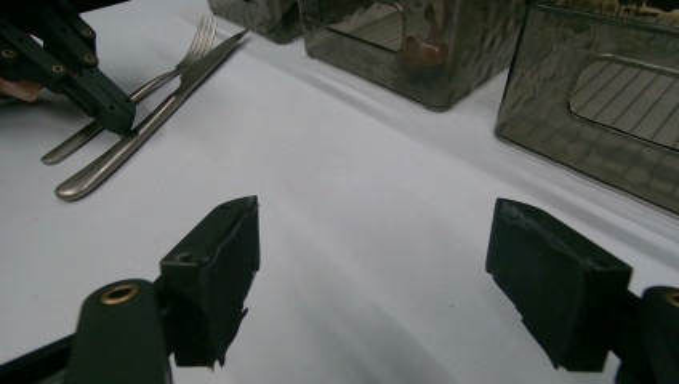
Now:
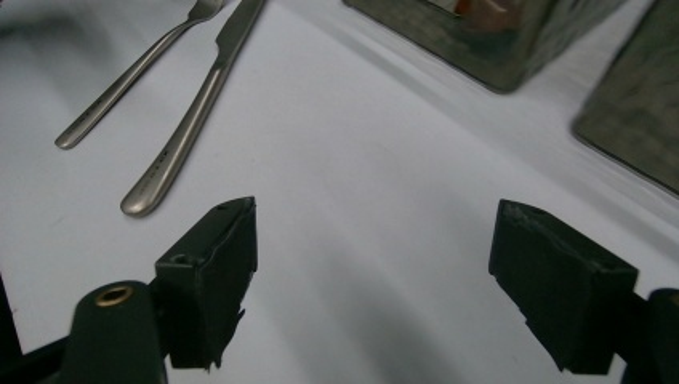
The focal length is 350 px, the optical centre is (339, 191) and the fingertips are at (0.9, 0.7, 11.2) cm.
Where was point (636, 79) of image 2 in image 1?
[529, 82]
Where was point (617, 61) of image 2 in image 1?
[512, 70]
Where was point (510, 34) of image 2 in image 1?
[440, 65]
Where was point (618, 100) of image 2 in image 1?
[522, 101]
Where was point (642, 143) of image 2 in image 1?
[551, 138]
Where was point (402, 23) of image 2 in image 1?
[356, 65]
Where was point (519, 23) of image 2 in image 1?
[447, 56]
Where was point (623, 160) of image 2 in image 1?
[539, 152]
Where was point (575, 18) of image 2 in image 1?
[488, 51]
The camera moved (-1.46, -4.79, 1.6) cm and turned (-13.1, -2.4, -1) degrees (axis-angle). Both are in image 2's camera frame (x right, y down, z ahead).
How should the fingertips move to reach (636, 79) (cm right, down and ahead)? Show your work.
Same point in image 1: (529, 82)
Lens distortion: small
Without the rotation = (529, 82) rotated by (13.1, 2.4, 1) degrees = (573, -15)
Parallax in y = -15 − 79 = -94 px
Pixels from centre = -15 − 191 = -206 px
Depth = (focal length × move down − pixels from centre × move ahead) ÷ parallax = (350 × (-4.79) − (-206) × 1.6) ÷ (-94) = (-1676.5 − (-329.6)) ÷ (-94) = -1346.9 ÷ (-94) = 14.3 cm
Right of the camera ≈ 12.3 cm
Down from the camera ≈ -4.7 cm
From the fingertips = (right, down, depth) − fingertips = (12.3, -4.7, 14.3) − (0.9, 0.7, 11.2) = (11.4, -5.4, 3.1) cm
Would closing now pinch that exact spot? no
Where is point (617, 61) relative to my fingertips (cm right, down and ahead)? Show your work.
Same point in image 1: (512, 70)
Lens distortion: small
Without the rotation = (512, 70) rotated by (13.1, 2.4, 1) degrees = (556, -30)
Parallax in y = -30 − 61 = -91 px
Pixels from centre = -30 − 191 = -221 px
Depth = (focal length × move down − pixels from centre × move ahead) ÷ parallax = (350 × (-4.79) − (-221) × 1.6) ÷ (-91) = (-1676.5 − (-353.6)) ÷ (-91) = -1322.9 ÷ (-91) = 14.5 cm
Right of the camera ≈ 11.7 cm
Down from the camera ≈ -5.5 cm
From the fingertips = (right, down, depth) − fingertips = (11.7, -5.5, 14.5) − (0.9, 0.7, 11.2) = (10.8, -6.2, 3.3) cm
Would closing now pinch that exact spot? no
